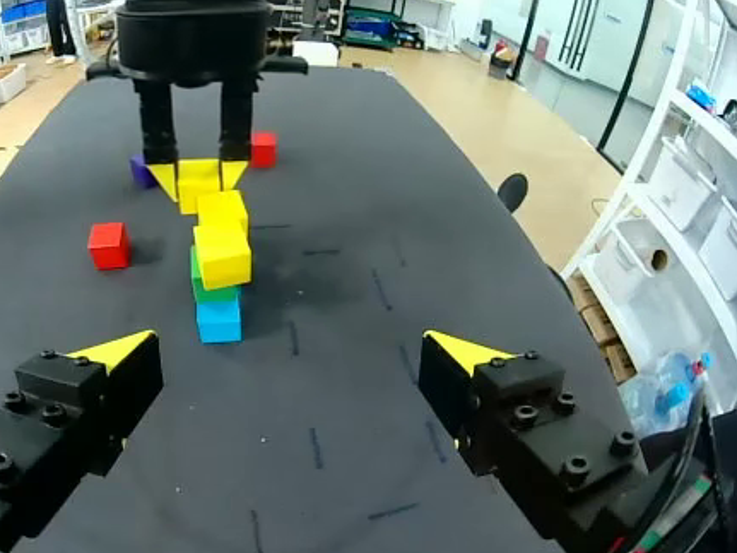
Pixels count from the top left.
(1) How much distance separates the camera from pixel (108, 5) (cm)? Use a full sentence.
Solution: Pixel (108, 5) sits 118.0 centimeters from the camera.
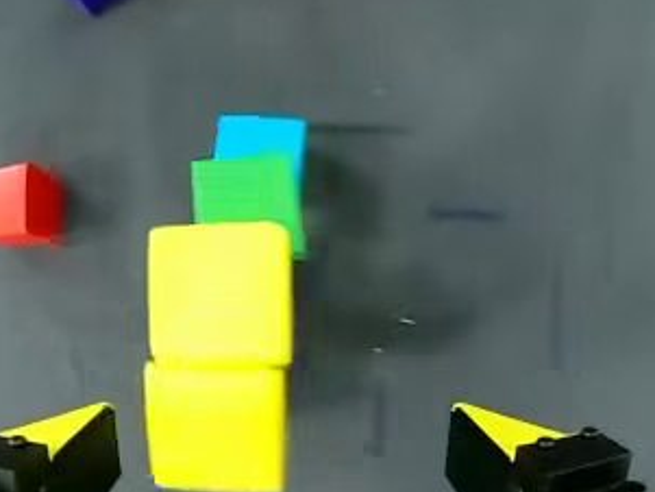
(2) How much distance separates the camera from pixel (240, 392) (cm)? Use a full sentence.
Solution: Pixel (240, 392) sits 9.4 centimeters from the camera.
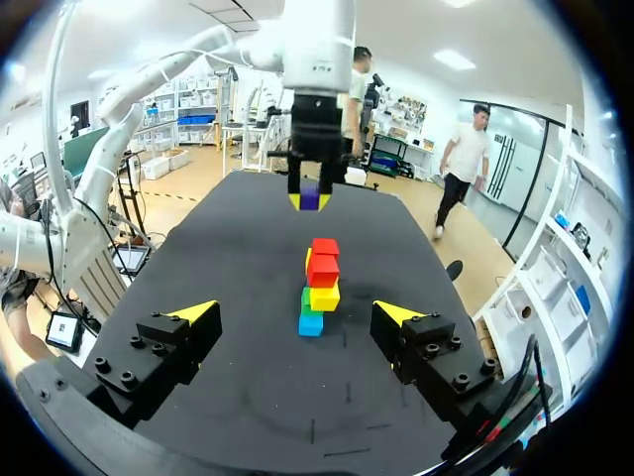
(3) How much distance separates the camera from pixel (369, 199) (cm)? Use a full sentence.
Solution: Pixel (369, 199) sits 72.2 centimeters from the camera.
